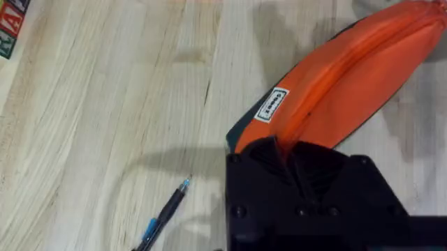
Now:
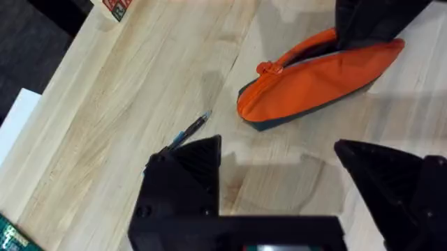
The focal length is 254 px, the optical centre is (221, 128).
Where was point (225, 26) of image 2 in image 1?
[181, 40]
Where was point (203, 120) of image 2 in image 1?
[182, 193]
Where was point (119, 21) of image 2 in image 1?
[9, 57]
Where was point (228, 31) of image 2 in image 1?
[186, 46]
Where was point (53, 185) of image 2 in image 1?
out of view
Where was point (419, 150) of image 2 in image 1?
out of view
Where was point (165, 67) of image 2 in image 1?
[101, 118]
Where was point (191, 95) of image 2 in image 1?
[154, 155]
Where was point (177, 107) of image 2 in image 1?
[134, 179]
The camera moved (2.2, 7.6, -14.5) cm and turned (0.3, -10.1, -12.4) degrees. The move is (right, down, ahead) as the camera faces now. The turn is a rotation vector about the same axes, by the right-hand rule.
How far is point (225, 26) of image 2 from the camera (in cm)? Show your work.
Same point in image 1: (181, 40)
Lens distortion: small
With the camera's turn undone = (181, 40) rotated by (-0.3, 10.1, 12.4) degrees = (245, 40)
Disparity in x = 245 - 225 = 20 px
Pixels from centre = 245 - 221 = 24 px
Depth = (focal length * move right - pixels from centre * move ahead) / disparity = (254 * 2.2 - 24 * (-14.5)) / 20 = (558.8 - (-348)) / 20 = 906.8 / 20 = 45.3 cm
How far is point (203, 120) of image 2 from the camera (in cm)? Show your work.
Same point in image 1: (182, 193)
Lens distortion: small
With the camera's turn undone = (182, 193) rotated by (-0.3, 10.1, 12.4) degrees = (214, 188)
Disparity in y = 188 - 120 = 68 px
Pixels from centre = 188 - 128 = 60 px
Depth = (focal length * move down - pixels from centre * move ahead) / disparity = (254 * 7.6 - 60 * (-14.5)) / 68 = (1930.4 - (-870)) / 68 = 2800.4 / 68 = 41.2 cm
